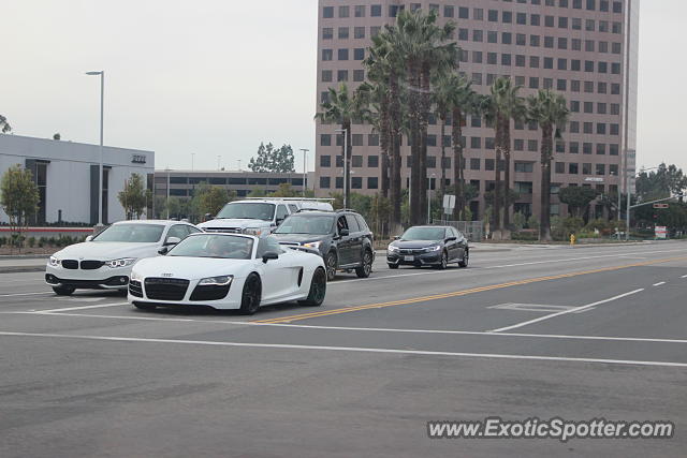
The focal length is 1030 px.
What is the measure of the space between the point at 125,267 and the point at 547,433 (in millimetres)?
13464

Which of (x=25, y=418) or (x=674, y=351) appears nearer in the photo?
(x=25, y=418)

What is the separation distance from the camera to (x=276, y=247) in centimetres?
1798

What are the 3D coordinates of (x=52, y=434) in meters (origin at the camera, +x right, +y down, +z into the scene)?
(-2.06, 1.45, 7.26)

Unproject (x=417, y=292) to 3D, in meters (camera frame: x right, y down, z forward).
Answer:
(1.69, 1.46, 23.70)

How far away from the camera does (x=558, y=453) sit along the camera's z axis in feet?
23.2

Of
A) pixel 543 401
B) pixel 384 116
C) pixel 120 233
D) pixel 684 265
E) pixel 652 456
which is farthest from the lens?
pixel 384 116

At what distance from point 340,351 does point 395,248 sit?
2235 cm

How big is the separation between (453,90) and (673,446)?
72.6 metres

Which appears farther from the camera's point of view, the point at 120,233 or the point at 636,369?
the point at 120,233

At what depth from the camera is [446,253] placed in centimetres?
3519

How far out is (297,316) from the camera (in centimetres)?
1675

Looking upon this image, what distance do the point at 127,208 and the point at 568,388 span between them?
58408 mm

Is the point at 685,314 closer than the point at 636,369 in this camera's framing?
No

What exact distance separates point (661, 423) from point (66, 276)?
13890 mm

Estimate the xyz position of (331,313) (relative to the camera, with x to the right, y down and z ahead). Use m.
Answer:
(-0.21, 1.45, 17.61)

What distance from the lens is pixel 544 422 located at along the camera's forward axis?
320 inches

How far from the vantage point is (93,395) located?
887 cm

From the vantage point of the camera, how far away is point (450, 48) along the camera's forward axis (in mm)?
63344

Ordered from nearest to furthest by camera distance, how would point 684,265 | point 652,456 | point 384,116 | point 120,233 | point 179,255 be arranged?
point 652,456 → point 179,255 → point 120,233 → point 684,265 → point 384,116

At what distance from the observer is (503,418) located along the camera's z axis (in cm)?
823

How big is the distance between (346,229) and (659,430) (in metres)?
19.9

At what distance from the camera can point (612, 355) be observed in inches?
500
